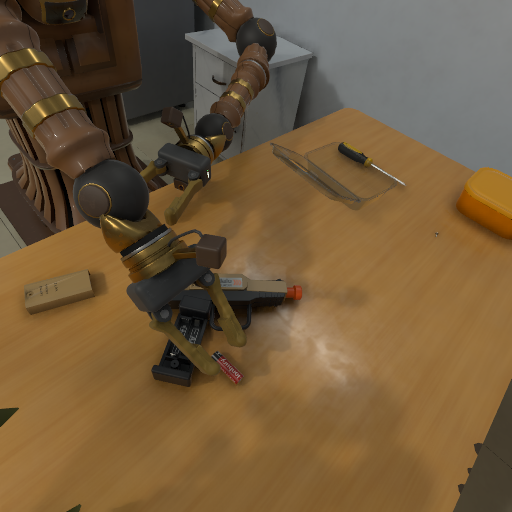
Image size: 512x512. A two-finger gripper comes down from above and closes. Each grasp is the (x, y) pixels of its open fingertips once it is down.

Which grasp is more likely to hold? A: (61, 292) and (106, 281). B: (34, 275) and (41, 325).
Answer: B

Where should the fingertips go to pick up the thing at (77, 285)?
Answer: [[51, 316], [72, 271]]

